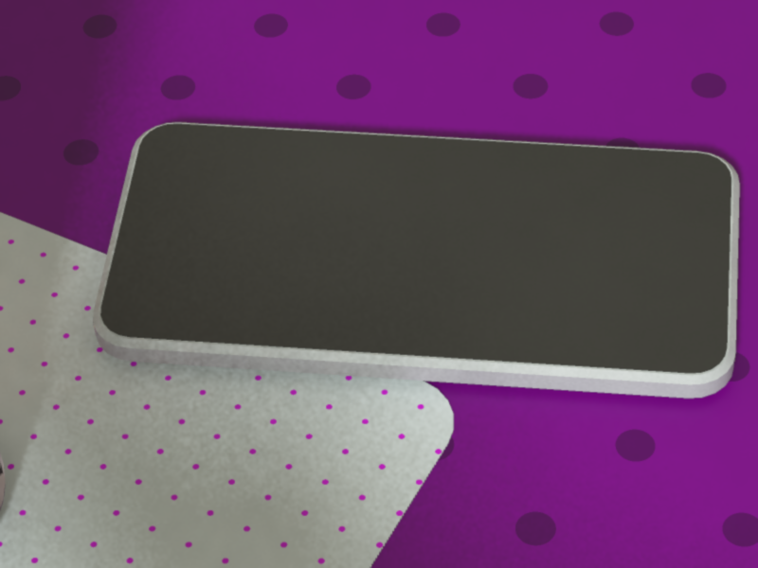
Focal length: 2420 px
(1) At what distance from the camera does the phone near 425,259 appear?
a: 57 cm
b: 27 cm
c: 118 cm
Solution: a
(2) What depth would a depth sensor at the camera report for the surface at 285,311?
a: 28 cm
b: 56 cm
Solution: b
(3) Work out how far the surface at 682,374 is from the camera's viewpoint.
a: 54 cm
b: 13 cm
c: 33 cm
d: 20 cm
Solution: a
(4) Give an estimate of the distance between the surface at 510,194 and the phone near 425,259.
a: 10 cm
b: 5 cm
c: 18 cm
d: 3 cm
Solution: d
